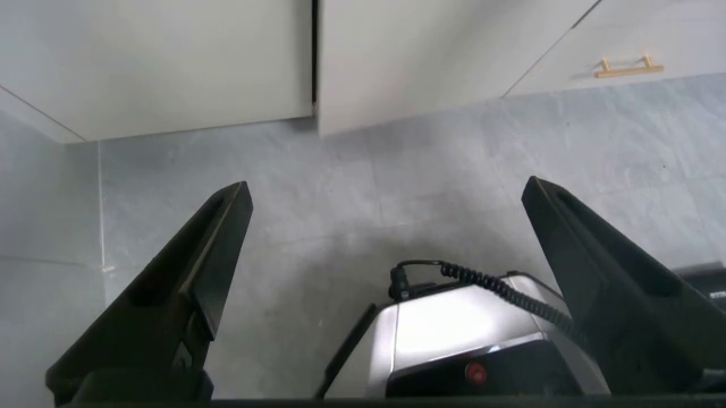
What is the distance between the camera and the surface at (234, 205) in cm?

12.3 centimetres

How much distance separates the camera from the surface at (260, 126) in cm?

76.6 centimetres

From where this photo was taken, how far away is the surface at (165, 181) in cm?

72.0 centimetres

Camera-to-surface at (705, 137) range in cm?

90.8 centimetres

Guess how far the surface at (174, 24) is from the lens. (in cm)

39.6 centimetres

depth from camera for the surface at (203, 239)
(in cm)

10.5 centimetres

